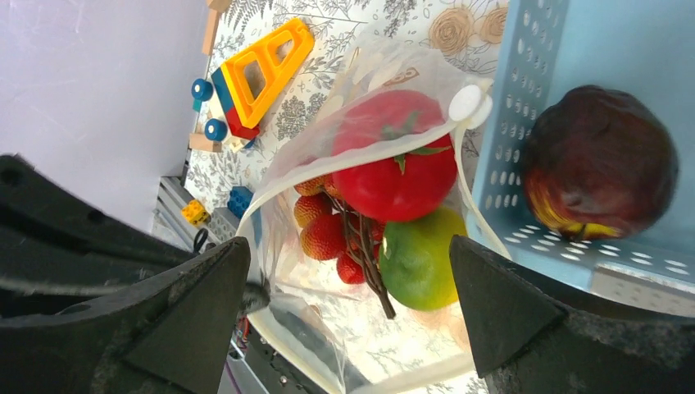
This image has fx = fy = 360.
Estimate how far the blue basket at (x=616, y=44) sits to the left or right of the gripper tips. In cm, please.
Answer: right: 17.0
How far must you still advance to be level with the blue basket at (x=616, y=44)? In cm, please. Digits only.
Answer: 13.8
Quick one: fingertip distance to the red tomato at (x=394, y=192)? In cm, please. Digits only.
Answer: 5.7
